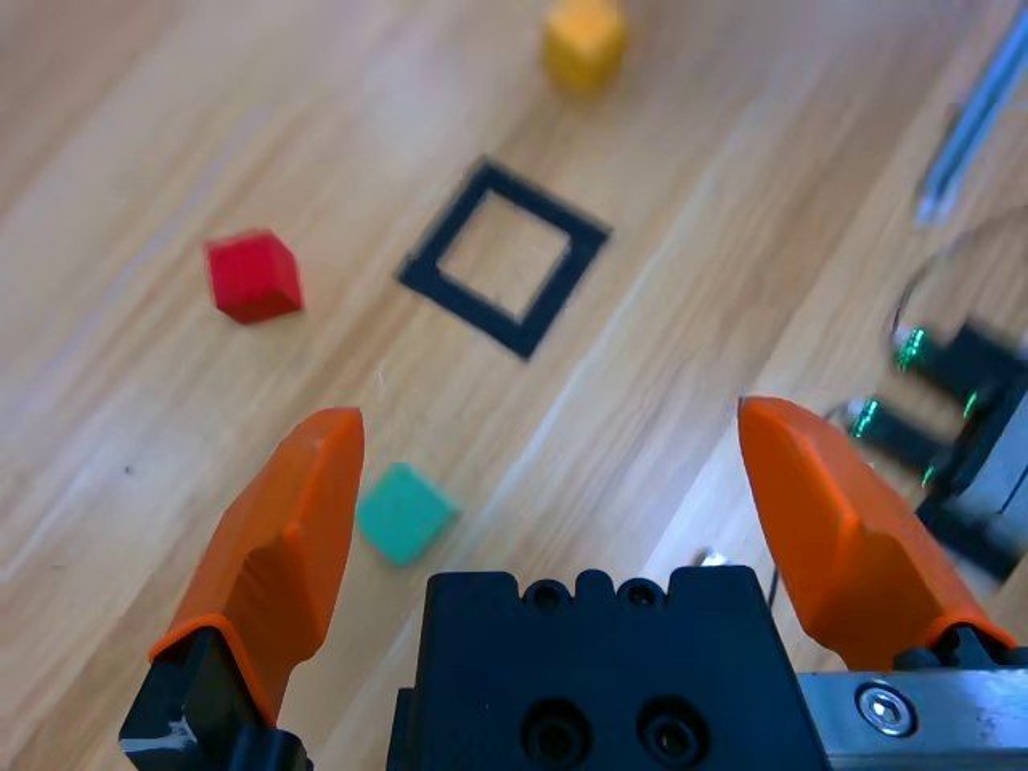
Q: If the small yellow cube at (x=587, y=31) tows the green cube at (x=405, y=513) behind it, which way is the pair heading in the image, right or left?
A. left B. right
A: B
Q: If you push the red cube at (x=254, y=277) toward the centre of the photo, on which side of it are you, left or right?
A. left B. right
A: A
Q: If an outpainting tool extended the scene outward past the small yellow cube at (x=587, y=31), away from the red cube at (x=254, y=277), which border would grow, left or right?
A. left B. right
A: B
